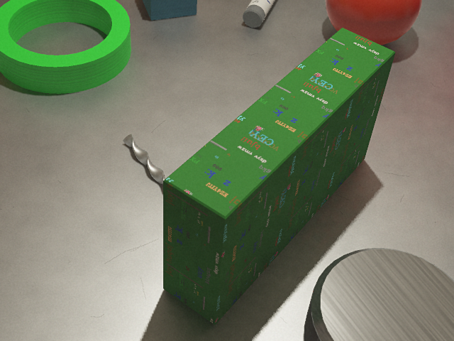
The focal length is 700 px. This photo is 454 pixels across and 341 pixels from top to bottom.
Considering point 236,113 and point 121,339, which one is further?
point 236,113

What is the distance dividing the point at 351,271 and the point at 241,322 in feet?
0.219

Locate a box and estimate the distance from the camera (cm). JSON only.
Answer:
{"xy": [269, 172], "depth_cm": 33.9}

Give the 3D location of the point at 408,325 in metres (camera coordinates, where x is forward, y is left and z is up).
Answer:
(0.350, -0.090, -0.077)

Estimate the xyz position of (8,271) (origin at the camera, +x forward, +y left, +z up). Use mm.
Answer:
(399, 124, -57)

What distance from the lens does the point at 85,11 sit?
0.558 metres

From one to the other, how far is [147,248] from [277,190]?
0.325 feet

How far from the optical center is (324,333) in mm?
346

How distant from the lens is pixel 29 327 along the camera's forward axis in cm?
37.5

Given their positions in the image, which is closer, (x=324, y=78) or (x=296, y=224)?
(x=324, y=78)

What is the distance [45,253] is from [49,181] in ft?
0.187

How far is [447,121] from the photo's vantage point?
1.684ft

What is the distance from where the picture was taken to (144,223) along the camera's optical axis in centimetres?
42.9

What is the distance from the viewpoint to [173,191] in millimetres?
332

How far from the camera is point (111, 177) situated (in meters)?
0.454

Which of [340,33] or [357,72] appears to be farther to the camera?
[340,33]

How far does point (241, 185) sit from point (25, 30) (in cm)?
29.9

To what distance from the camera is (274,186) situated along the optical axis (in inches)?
13.89
